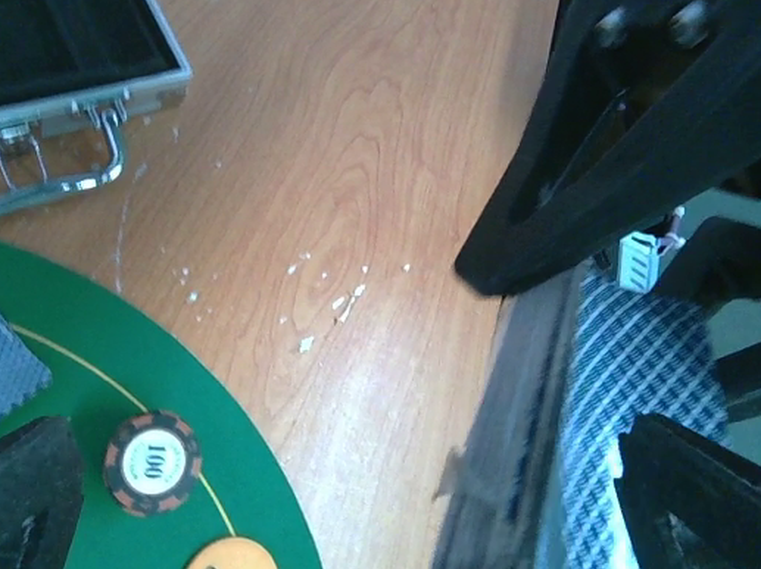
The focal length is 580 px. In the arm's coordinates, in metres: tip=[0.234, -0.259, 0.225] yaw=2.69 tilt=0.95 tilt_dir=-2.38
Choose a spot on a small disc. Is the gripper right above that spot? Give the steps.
Small disc: at (236, 563)
Going straight down, the gripper lands at: (161, 483)
Error right in the image: about 0.045 m
Error up in the image: about -0.035 m
Image right, in the arm's axes = (cos(yaw), sin(yaw)) = (cos(2.69), sin(2.69)) = (-0.900, 0.436)
Image up, in the arm's axes = (-sin(yaw), cos(yaw)) = (-0.436, -0.900)
Move = error right * image right + error up * image up = 0.045 * (-0.900, 0.436) + (-0.035) * (-0.436, -0.900) = (-0.025, 0.051) m
Target = tip + move = (0.234, -0.259) + (-0.025, 0.051) = (0.209, -0.208) m
Length of the move = sqrt((-0.025)^2 + 0.051^2) = 0.057 m
Lined up (within 0.02 m)? 0.057 >= 0.02, so no
